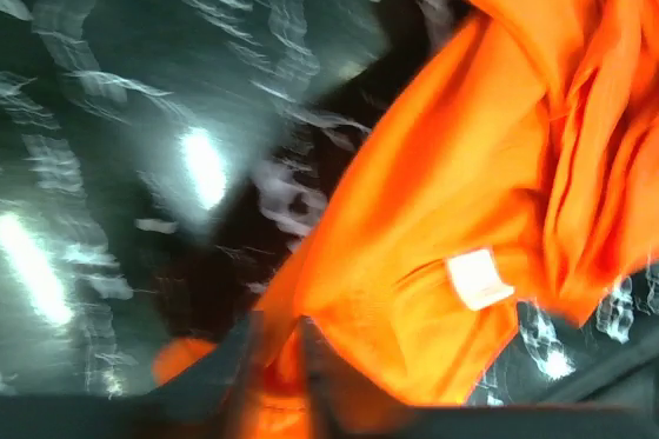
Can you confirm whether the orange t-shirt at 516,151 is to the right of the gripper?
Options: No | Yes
Yes
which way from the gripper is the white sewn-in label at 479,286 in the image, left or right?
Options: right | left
right
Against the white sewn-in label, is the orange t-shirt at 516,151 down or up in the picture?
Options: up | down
up
